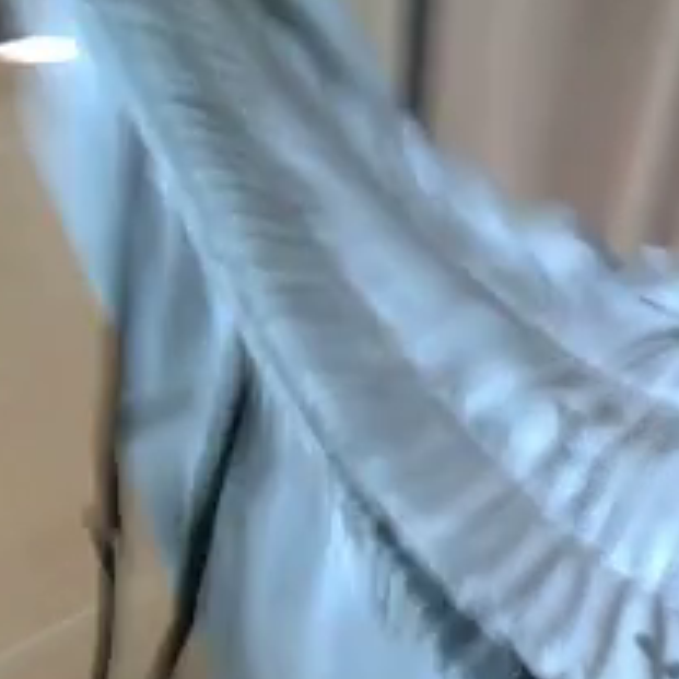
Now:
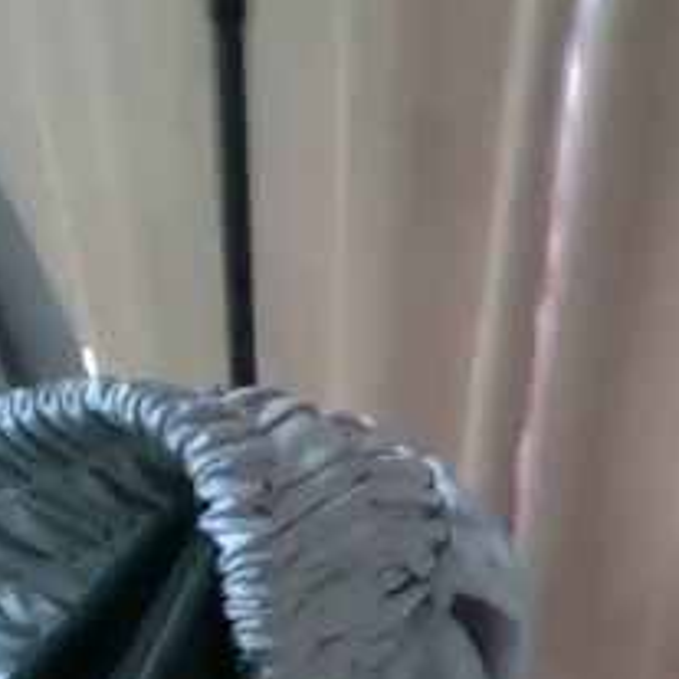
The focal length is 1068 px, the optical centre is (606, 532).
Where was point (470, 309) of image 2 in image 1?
[639, 112]
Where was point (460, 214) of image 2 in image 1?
[641, 7]
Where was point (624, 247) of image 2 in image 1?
out of view
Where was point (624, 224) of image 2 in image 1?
out of view
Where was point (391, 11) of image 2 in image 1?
out of view
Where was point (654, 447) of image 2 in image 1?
out of view
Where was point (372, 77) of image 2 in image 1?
out of view
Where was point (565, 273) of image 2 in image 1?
out of view
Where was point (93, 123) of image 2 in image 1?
out of view
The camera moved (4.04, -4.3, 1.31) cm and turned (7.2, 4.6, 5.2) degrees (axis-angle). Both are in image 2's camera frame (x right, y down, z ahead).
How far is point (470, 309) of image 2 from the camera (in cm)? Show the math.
Match in image 1: (639, 112)
Lens distortion: small
Corrected for the turn = (639, 112) rotated by (-7.2, -4.6, -5.2) degrees = (523, 262)
Disparity in x = 523 - 470 = 53 px
Pixels from centre = 523 - 606 = -83 px
Depth = (focal length · move right - pixels from centre · move ahead) / disparity = (1068 · 4.04 - (-83) · 1.31) / 53 = (4314.72 - (-108.73)) / 53 = 4423.45 / 53 = 83.5 cm
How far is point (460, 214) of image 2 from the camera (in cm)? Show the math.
Match in image 1: (641, 7)
Lens distortion: small
Corrected for the turn = (641, 7) rotated by (-7.2, -4.6, -5.2) degrees = (516, 166)
Disparity in x = 516 - 460 = 56 px
Pixels from centre = 516 - 606 = -90 px
Depth = (focal length · move right - pixels from centre · move ahead) / disparity = (1068 · 4.04 - (-90) · 1.31) / 56 = (4314.72 - (-117.9)) / 56 = 4432.62 / 56 = 79.2 cm
